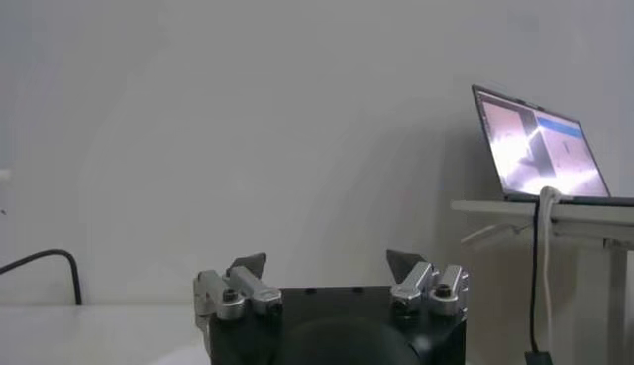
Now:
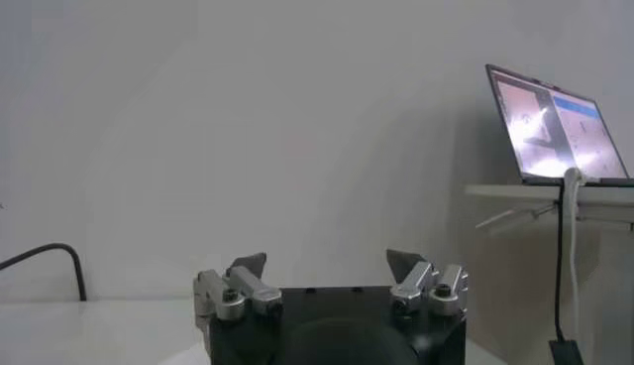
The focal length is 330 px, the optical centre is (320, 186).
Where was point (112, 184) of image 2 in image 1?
[111, 193]
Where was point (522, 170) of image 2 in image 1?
[505, 186]
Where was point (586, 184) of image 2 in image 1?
[560, 202]
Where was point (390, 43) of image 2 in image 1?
[381, 63]
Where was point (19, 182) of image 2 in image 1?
[22, 190]
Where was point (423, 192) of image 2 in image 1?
[411, 206]
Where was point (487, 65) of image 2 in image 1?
[473, 87]
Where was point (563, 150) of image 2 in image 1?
[545, 168]
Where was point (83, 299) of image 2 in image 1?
[79, 303]
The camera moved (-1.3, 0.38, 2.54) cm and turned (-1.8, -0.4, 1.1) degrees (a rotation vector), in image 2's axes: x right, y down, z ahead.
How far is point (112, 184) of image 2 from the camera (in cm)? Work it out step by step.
In image 1: (111, 193)
Lens distortion: small
Without the rotation = (111, 193) rotated by (1.8, 0.4, -1.1) degrees = (114, 187)
Shift in y = 187 − 184 = 3 px, too small to triangulate
Depth by eye ≈ 49.2 cm
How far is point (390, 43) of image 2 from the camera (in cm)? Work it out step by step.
In image 1: (381, 63)
Lens distortion: small
Without the rotation = (381, 63) rotated by (1.8, 0.4, -1.1) degrees = (382, 50)
Shift in x = 382 − 390 = -8 px, too small to triangulate
Depth by eye ≈ 66.3 cm
